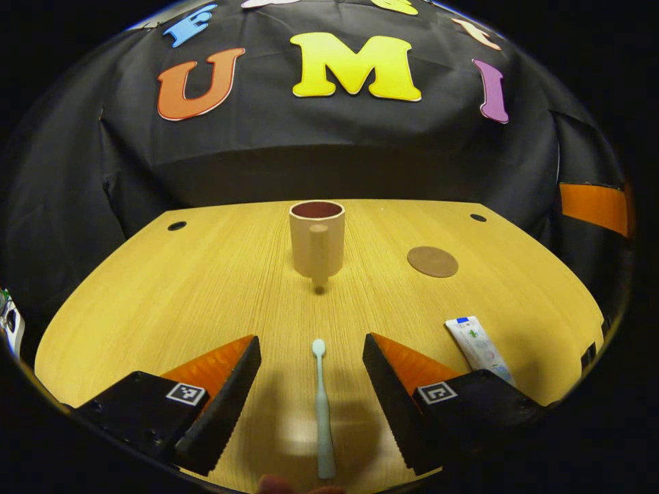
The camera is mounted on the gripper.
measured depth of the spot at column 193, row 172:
49 centimeters.
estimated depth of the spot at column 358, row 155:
51 centimeters.
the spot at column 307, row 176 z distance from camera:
54 centimeters.
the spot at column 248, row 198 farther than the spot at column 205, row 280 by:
28 centimeters.
